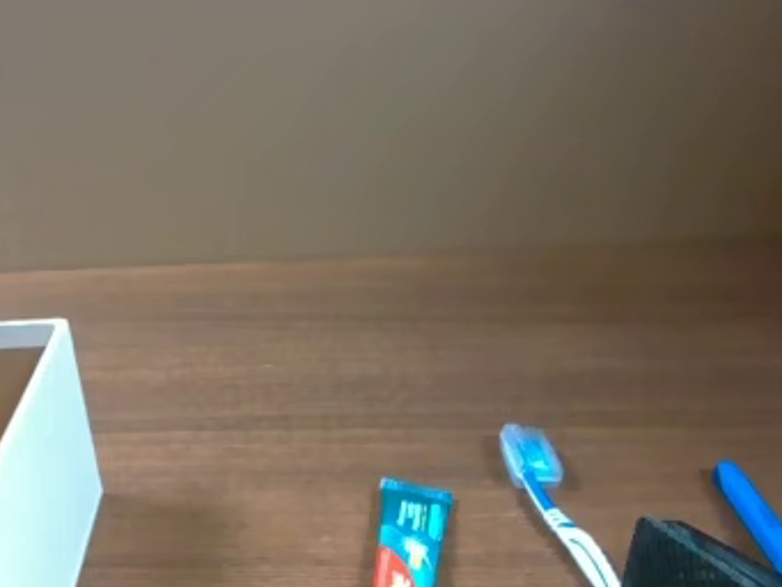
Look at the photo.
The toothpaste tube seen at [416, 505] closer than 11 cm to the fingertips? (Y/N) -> N
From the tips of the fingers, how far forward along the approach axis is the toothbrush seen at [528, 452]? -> Roughly 23.5 cm
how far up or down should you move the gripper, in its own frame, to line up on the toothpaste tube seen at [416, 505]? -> 17.1 cm down
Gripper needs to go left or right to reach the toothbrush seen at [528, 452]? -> Right
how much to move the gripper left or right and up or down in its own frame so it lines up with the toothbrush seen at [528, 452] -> 12.0 cm right, 16.7 cm down
